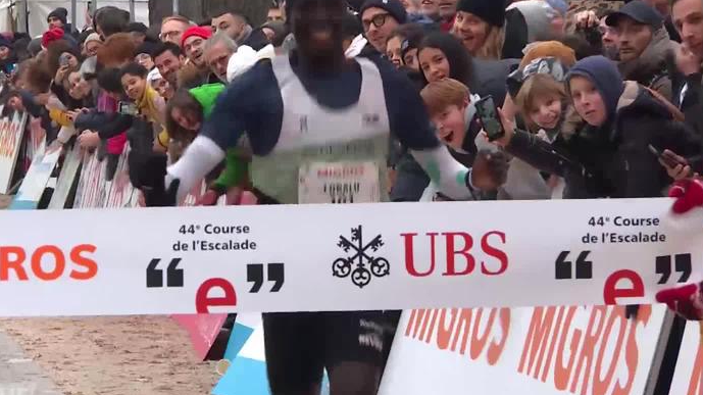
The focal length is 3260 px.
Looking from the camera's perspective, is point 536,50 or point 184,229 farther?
point 536,50

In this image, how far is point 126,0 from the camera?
35.7 feet

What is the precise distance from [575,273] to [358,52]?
1060 millimetres

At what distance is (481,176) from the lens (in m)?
10.3

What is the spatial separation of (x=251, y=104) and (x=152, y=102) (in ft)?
2.94

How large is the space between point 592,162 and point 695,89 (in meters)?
0.83

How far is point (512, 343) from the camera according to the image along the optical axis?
533 inches

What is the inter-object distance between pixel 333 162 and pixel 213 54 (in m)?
1.31

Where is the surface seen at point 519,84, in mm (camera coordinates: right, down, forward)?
(569, -383, 11030)

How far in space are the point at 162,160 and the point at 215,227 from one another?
402mm

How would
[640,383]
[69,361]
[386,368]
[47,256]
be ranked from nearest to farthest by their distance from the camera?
1. [47,256]
2. [640,383]
3. [386,368]
4. [69,361]

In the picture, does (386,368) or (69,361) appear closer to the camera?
(386,368)

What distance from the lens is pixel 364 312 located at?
10.8 meters

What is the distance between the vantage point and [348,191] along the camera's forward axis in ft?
33.3

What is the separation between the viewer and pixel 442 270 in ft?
32.9

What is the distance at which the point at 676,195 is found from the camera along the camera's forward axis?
985 centimetres

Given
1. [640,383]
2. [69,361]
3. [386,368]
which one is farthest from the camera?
[69,361]

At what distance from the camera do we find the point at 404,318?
15572mm

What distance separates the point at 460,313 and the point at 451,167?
397 cm

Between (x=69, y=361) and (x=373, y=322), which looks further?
(x=69, y=361)

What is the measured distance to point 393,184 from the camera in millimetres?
10448

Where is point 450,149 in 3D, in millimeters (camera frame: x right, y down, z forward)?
(323, -156, 10647)

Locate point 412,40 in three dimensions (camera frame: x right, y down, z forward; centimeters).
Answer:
(22, -57, 1177)
